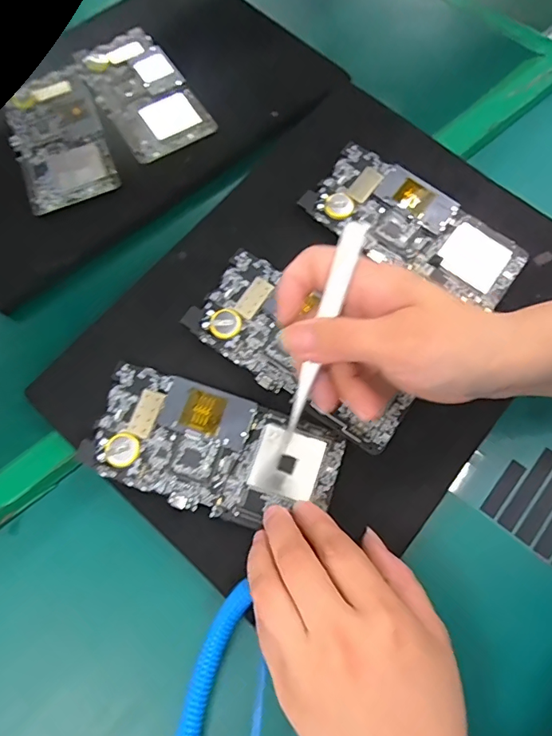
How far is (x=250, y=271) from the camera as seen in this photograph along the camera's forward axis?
12.99 inches

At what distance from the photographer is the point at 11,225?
1.194 feet

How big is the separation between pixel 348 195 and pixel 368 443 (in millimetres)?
180

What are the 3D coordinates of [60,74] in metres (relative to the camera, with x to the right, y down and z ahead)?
(-0.189, -0.256, 0.412)

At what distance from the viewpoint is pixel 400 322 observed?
0.220 m

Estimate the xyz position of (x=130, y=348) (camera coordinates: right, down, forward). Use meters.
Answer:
(-0.105, -0.014, 0.340)

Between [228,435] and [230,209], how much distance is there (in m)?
0.183

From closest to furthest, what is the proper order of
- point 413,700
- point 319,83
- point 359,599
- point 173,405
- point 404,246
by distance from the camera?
point 413,700 < point 359,599 < point 173,405 < point 404,246 < point 319,83

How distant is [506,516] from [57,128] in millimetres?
452

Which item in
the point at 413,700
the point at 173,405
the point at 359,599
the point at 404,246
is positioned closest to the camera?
the point at 413,700

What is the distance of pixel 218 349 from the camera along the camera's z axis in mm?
315

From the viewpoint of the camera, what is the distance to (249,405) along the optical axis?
303mm

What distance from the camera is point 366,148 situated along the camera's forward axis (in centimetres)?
35.9

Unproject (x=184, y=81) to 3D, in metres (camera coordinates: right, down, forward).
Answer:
(-0.079, -0.246, 0.405)

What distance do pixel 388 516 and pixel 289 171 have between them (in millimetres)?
267

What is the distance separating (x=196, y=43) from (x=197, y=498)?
1.293 feet

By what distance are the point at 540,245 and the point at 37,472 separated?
0.387 metres

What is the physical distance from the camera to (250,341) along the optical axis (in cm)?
31.7

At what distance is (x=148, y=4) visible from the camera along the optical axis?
44.4 centimetres

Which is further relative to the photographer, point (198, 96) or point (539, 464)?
point (198, 96)

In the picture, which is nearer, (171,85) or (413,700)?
(413,700)

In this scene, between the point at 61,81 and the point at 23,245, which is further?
the point at 61,81

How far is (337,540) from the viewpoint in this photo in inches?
9.63
